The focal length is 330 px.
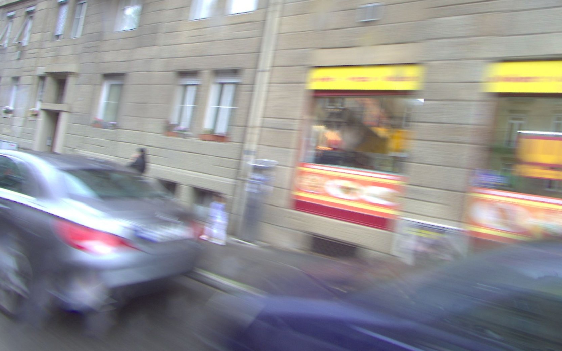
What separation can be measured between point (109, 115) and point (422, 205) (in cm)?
1093

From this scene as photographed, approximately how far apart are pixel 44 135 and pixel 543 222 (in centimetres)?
1571

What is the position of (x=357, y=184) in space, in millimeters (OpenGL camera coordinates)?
(1522, -173, -6559)

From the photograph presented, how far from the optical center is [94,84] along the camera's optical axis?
11682mm

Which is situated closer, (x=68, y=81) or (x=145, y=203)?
(x=145, y=203)

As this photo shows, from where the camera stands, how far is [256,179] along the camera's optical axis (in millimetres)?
6971

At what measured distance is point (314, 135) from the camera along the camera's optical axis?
8.37 m

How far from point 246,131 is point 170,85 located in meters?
3.29

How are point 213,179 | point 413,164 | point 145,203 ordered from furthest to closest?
point 213,179 → point 413,164 → point 145,203

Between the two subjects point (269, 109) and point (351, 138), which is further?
point (351, 138)

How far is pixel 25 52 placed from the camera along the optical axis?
1504 cm

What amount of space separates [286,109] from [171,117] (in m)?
3.99

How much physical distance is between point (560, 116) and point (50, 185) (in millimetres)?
10119

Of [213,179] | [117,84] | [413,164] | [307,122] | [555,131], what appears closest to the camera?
[413,164]

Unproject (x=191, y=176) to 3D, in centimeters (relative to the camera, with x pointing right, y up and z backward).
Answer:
(-233, -2, -860)

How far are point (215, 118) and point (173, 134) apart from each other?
4.07ft

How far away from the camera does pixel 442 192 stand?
551cm

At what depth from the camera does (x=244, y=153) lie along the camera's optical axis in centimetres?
770

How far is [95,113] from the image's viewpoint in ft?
37.9

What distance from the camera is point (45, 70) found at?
13121mm

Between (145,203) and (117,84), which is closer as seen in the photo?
(145,203)

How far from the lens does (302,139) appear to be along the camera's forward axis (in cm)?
721

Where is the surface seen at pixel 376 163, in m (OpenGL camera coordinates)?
(3.17, 0.38, -10.95)
